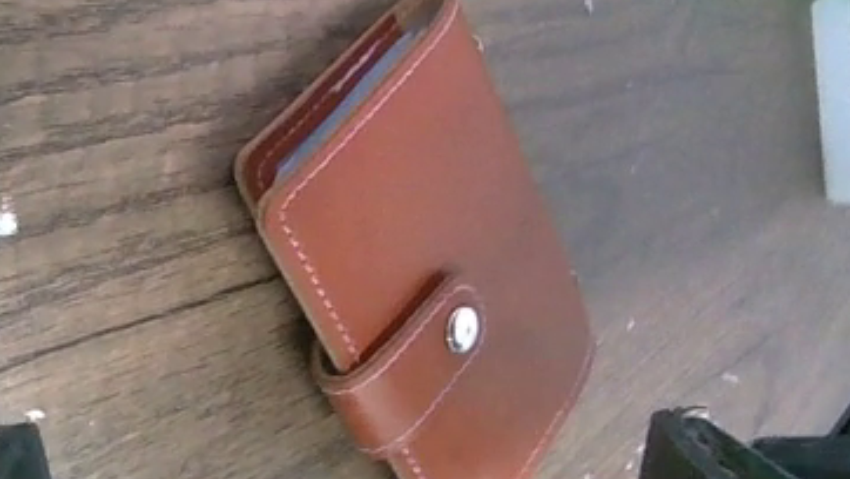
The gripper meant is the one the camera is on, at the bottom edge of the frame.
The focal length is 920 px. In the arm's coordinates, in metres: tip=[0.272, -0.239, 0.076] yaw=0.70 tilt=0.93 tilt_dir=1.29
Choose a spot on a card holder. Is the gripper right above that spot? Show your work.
Card holder: at (395, 203)
Where the gripper would land: (18, 381)
Error right in the image ≈ 0.067 m
Error up in the image ≈ 0.026 m
Image right, in the arm's axes = (cos(yaw), sin(yaw)) = (cos(0.70), sin(0.70)) = (0.765, 0.644)
Image up, in the arm's axes = (-sin(yaw), cos(yaw)) = (-0.644, 0.765)
Move = error right × image right + error up × image up = 0.067 × (0.765, 0.644) + 0.026 × (-0.644, 0.765) = (0.035, 0.063) m
New position = tip + move = (0.272, -0.239) + (0.035, 0.063) = (0.307, -0.176) m
Length of the move = √(0.035² + 0.063²) = 0.072 m
Lined up (within 0.02 m)? 0.072 ≥ 0.02, so no
